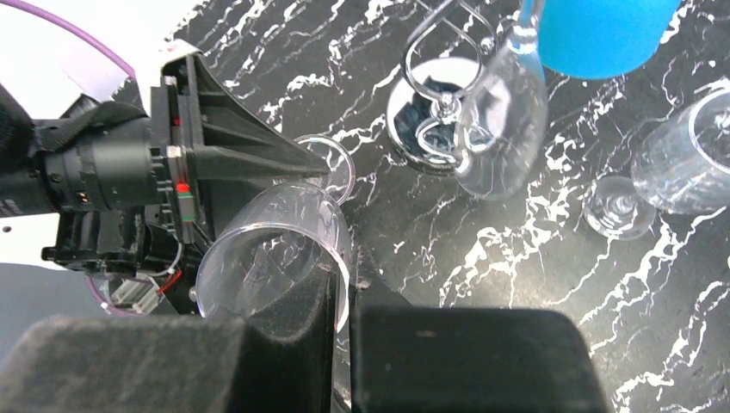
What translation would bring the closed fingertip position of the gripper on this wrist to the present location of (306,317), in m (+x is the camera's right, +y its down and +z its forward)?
(-0.004, 0.004, -0.073)

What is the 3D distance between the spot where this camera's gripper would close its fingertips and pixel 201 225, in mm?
132

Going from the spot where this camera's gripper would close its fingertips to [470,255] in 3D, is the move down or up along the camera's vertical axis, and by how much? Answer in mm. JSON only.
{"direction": "down", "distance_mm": 32}

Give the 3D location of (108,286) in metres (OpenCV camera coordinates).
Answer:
(-0.343, 0.102, 0.493)

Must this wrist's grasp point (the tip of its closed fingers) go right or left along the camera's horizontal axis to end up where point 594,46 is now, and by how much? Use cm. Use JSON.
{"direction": "right", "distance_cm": 14.2}

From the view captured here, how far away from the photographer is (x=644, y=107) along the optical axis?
402 mm

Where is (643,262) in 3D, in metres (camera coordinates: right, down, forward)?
(0.275, 0.052, 0.365)

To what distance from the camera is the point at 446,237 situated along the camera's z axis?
0.414 m

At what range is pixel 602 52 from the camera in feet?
0.721

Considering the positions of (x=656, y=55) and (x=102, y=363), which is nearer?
(x=102, y=363)

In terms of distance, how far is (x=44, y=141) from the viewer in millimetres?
201

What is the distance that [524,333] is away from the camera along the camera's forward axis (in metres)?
0.033

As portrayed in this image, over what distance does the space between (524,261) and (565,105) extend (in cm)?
18.6

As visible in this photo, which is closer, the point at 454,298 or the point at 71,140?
the point at 71,140

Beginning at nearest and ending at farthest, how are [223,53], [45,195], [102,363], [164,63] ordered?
[102,363] < [45,195] < [164,63] < [223,53]

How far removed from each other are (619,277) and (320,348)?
15.64 inches

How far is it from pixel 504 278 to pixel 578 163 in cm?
15.0

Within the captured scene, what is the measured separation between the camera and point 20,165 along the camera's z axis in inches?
7.57

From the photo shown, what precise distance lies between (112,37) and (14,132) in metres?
0.484

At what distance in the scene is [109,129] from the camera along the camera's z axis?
0.722ft

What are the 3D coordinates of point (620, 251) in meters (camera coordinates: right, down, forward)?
(0.257, 0.042, 0.373)

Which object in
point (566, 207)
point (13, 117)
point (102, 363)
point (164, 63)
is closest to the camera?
point (102, 363)

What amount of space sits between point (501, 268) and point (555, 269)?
53mm

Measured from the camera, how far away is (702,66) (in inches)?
15.71

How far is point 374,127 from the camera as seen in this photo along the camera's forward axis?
0.466 metres

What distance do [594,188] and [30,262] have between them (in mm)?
556
